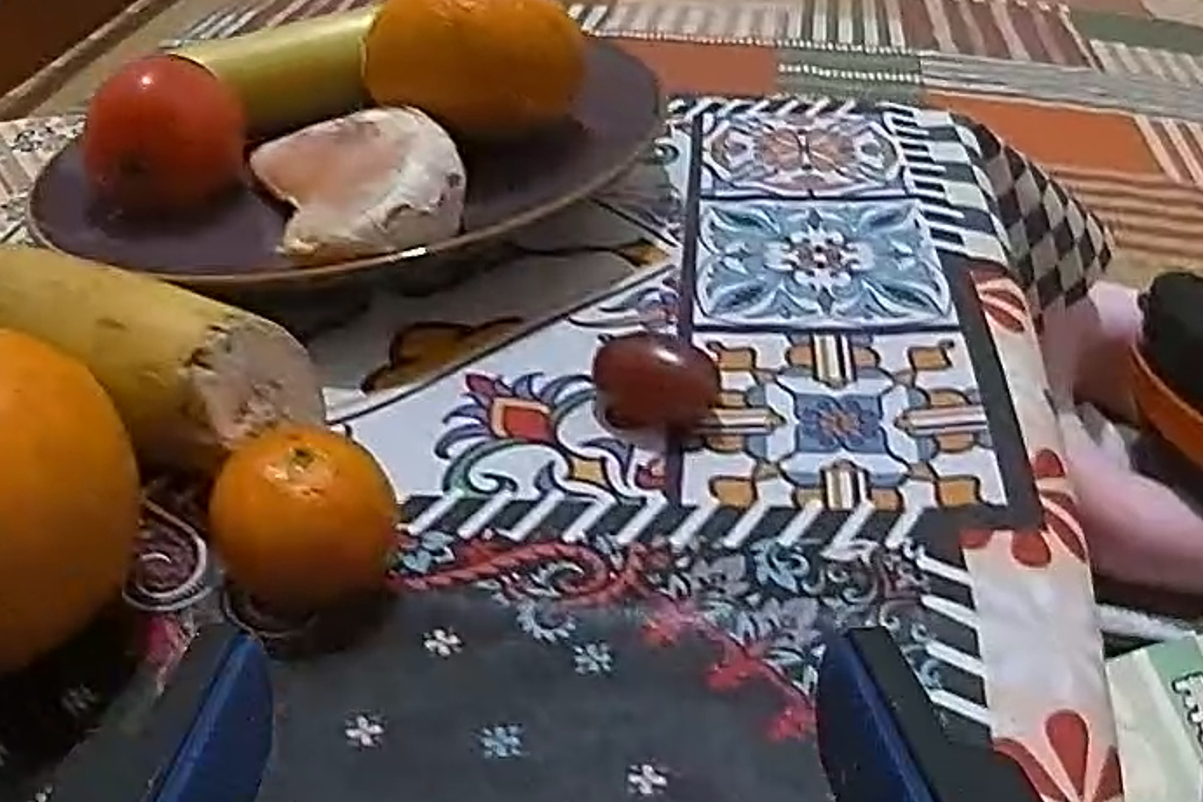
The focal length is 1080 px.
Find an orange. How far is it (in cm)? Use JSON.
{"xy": [2, 415], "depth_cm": 15.6}
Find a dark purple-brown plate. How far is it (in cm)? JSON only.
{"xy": [621, 93], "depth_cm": 31.9}
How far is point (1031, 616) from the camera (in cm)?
17.4
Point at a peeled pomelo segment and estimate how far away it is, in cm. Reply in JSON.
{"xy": [360, 178], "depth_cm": 26.2}
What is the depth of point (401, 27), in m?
0.29
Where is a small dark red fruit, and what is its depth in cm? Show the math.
Position in the image: (651, 375)
Endpoints: (595, 380), (719, 380)
Size in pixels = 719 - 595 = 124 px
Actual size ≈ 2.6 cm
Depth = focal length · actual size / size in pixels = 1080 · 2.6 / 124 = 22.6 cm
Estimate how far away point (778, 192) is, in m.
0.31
